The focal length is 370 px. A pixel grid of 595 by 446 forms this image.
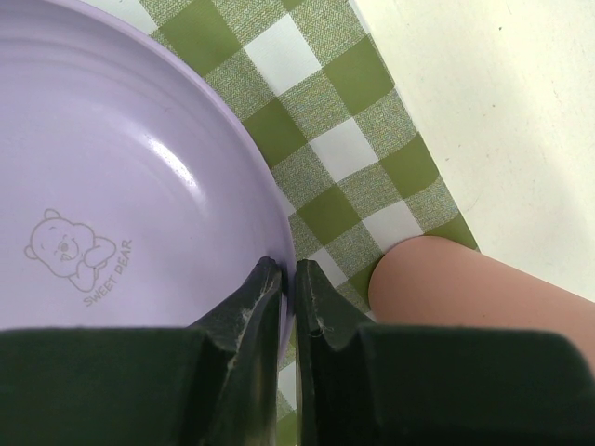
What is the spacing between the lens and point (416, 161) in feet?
0.57

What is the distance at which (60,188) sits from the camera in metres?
0.15

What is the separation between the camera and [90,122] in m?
0.14

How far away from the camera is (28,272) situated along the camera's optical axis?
6.36 inches

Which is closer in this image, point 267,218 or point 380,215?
point 267,218

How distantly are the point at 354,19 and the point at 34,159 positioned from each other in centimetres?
14.3

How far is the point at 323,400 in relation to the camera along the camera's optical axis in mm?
49

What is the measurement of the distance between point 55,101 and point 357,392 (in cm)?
15.3

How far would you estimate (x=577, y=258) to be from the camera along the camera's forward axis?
8.86 inches

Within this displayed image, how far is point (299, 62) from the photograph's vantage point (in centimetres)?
15.8

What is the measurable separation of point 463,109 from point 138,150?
0.15 m

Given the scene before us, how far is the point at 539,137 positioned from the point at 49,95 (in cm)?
23.1

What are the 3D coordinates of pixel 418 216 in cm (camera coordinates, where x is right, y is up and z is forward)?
(6.4, 0.2, 18.9)

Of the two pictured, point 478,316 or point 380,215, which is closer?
point 478,316

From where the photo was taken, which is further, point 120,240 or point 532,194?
point 532,194

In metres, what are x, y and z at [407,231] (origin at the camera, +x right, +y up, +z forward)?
(0.060, -0.006, 0.193)

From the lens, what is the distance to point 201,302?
166 mm

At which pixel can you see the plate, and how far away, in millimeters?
(121, 158), 145 millimeters
